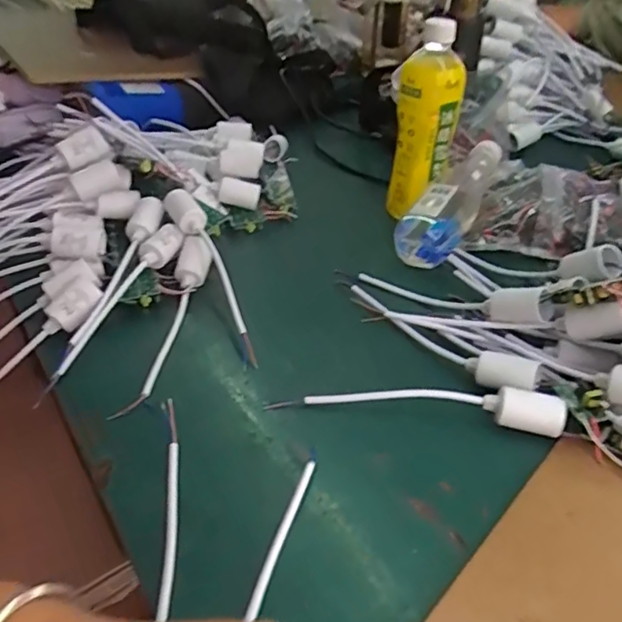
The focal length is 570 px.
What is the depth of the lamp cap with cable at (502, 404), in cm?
41.8
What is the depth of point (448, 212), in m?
0.58
